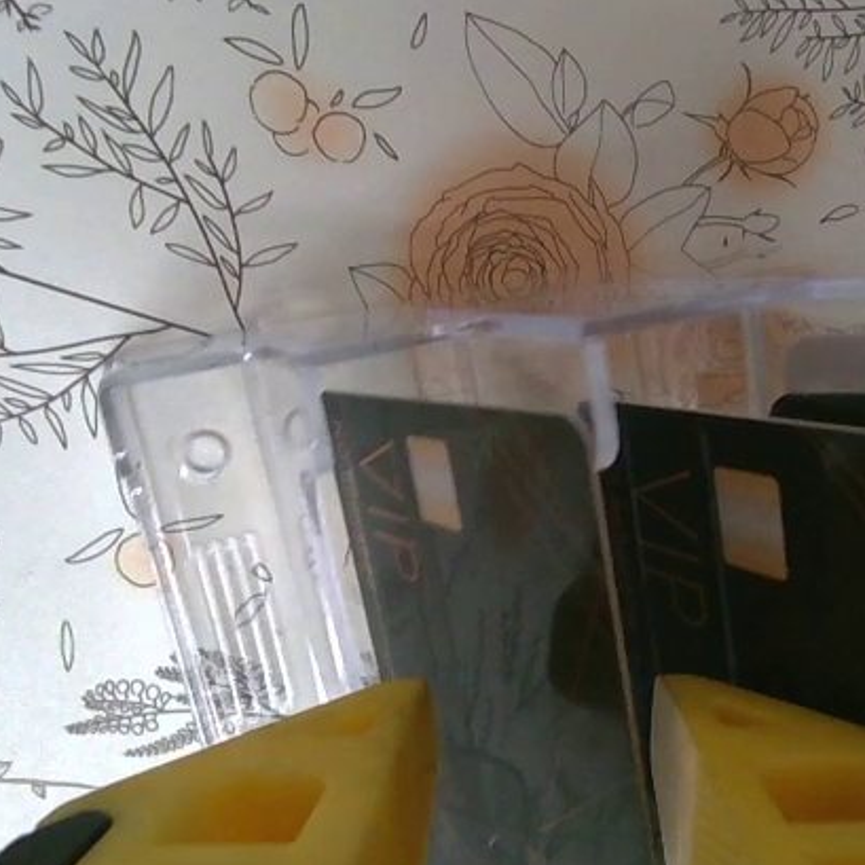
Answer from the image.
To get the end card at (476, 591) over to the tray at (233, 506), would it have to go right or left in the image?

left

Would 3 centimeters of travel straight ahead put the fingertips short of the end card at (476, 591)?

No

